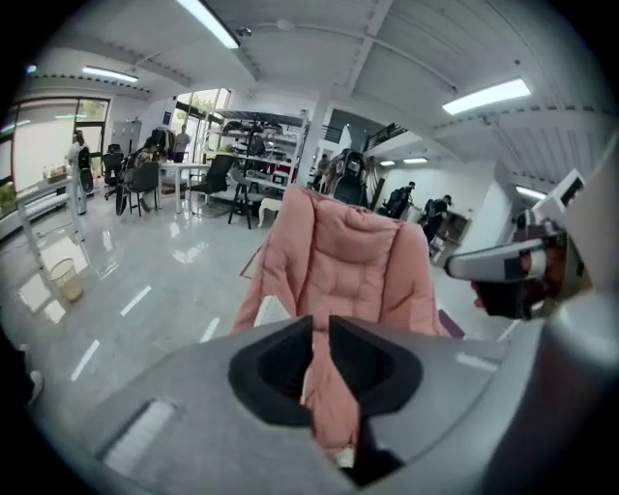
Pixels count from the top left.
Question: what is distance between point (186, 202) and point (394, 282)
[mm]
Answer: 3281

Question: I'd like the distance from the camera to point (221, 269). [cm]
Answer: 123.7

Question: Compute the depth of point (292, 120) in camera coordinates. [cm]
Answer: 197.5

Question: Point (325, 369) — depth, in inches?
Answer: 15.2

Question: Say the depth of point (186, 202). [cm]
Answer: 212.5

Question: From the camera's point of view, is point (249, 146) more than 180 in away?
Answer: No.

